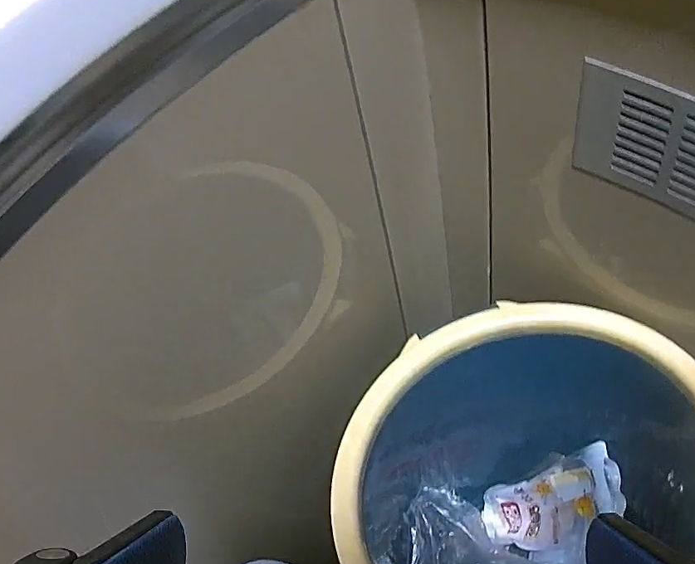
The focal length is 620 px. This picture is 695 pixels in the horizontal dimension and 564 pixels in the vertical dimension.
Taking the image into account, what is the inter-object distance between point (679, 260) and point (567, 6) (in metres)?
0.182

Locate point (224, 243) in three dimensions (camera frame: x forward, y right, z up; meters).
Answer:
(0.314, -0.063, 0.021)

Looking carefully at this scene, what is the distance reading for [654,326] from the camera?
42.9cm

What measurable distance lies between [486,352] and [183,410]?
0.776 ft

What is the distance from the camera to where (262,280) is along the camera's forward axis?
1.157 feet

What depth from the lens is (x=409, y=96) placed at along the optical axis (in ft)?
1.307

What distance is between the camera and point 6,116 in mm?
181

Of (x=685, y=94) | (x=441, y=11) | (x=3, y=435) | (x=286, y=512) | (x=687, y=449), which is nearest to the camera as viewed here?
(x=3, y=435)

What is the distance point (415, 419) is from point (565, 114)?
255 millimetres

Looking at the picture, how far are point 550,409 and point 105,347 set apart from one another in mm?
388

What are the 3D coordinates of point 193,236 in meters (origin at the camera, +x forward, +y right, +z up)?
(0.294, -0.074, 0.023)

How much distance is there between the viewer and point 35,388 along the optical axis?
0.243 meters

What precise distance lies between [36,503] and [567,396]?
1.358 ft

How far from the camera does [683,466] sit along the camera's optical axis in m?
0.416

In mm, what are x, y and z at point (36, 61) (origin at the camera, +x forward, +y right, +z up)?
(182, -105, 77)

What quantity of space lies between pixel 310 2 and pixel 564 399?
0.378 metres

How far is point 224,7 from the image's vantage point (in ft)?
0.815

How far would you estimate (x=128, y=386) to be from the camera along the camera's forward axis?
29.1cm

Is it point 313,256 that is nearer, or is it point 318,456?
point 313,256

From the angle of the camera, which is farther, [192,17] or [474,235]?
[474,235]

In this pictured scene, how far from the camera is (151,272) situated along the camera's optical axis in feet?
0.915

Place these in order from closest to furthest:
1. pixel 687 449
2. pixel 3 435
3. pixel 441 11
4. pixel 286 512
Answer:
pixel 3 435
pixel 441 11
pixel 687 449
pixel 286 512
